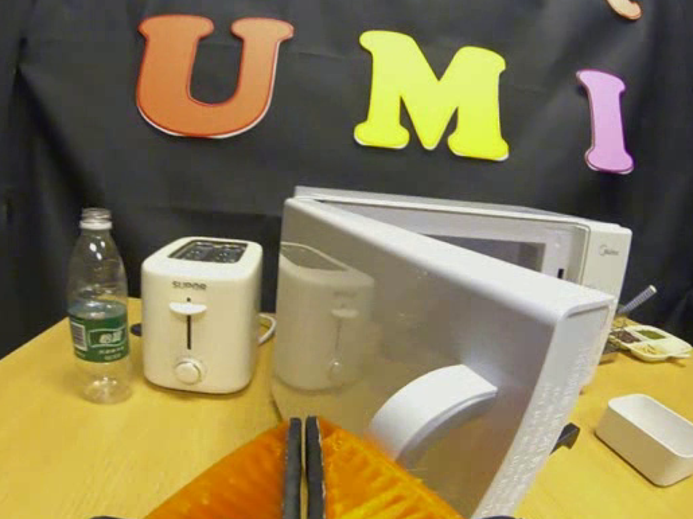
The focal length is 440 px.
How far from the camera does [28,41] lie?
1.877ft

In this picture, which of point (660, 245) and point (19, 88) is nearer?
point (19, 88)

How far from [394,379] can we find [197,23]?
0.845m

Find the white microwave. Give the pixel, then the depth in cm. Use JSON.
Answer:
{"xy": [536, 245], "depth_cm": 41.7}

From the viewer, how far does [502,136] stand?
84.1 cm

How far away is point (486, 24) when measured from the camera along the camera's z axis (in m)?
0.799

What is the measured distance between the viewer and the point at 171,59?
2.296ft

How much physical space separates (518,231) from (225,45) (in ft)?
2.235

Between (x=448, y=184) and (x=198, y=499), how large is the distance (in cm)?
82.5

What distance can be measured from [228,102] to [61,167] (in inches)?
14.18

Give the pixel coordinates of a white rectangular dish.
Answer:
[654, 437]

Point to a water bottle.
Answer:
(98, 305)

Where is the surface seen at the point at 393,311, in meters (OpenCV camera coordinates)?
(0.022, 0.027, 0.194)

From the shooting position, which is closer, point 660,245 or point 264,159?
point 264,159

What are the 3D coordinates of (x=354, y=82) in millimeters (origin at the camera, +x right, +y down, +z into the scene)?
(21, -393, 781)

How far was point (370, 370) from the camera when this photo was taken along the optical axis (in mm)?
211

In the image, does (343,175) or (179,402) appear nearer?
(179,402)

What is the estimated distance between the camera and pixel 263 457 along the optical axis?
0.117 meters

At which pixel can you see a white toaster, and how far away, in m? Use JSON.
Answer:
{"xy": [201, 315], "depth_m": 0.400}

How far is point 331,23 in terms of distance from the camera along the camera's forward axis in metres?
0.755

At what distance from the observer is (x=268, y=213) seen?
789mm
